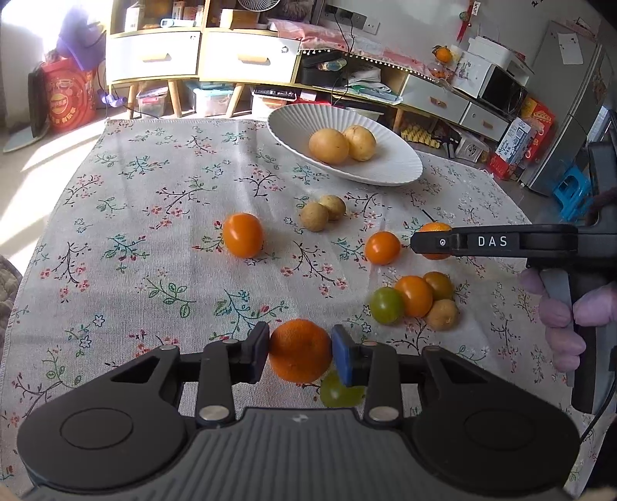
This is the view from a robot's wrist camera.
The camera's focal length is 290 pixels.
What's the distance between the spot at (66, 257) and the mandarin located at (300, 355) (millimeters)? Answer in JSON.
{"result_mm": 194}
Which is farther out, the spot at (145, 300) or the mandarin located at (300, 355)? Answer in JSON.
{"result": "spot at (145, 300)"}
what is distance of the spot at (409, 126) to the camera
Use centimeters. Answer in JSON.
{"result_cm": 141.1}
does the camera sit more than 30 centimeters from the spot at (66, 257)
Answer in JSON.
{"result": false}
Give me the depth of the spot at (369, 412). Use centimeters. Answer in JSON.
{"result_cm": 6.1}
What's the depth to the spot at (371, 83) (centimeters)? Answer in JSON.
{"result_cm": 109.3}
